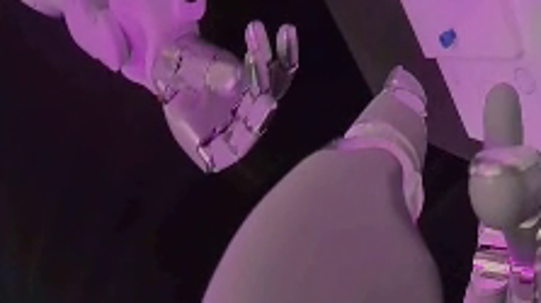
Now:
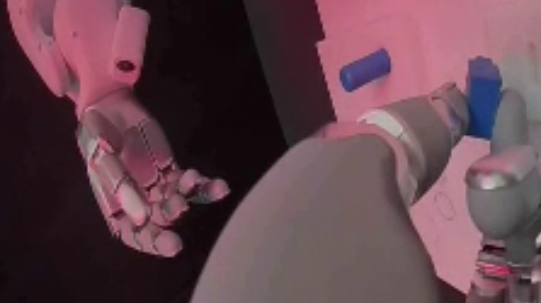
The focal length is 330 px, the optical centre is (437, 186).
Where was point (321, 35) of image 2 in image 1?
out of view
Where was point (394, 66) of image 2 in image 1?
out of view
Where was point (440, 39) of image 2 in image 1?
out of view
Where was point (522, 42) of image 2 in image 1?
out of view
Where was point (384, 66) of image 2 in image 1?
out of view
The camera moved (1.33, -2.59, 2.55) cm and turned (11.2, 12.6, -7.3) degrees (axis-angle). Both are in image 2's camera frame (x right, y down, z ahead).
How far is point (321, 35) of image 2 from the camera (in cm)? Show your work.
Same point in image 1: out of view, so can't triangulate
Estimated depth: about 31.0 cm
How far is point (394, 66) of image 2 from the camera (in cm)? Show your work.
Same point in image 1: out of view, so can't triangulate
Estimated depth: about 22.5 cm
